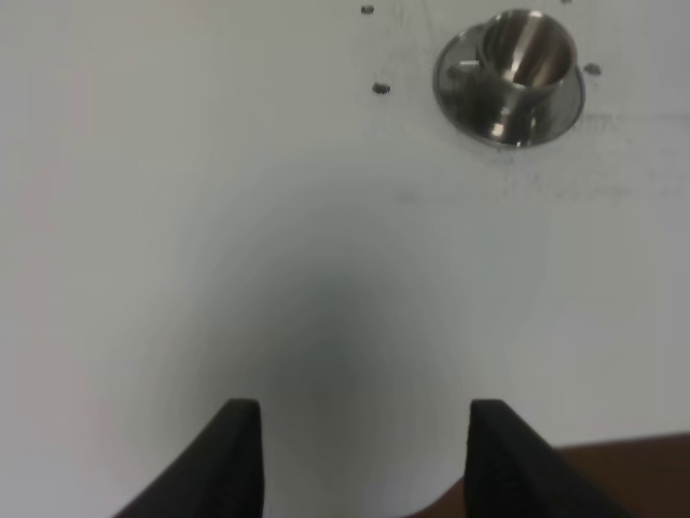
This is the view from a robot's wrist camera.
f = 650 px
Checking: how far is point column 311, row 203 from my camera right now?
Roughly 37.0cm.
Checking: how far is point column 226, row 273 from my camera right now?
Roughly 35.0cm.
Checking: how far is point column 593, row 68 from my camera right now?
Roughly 42.4cm.
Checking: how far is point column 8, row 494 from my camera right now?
Roughly 30.0cm.
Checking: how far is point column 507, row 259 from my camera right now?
Roughly 36.8cm.
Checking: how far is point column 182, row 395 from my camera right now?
Roughly 32.3cm.
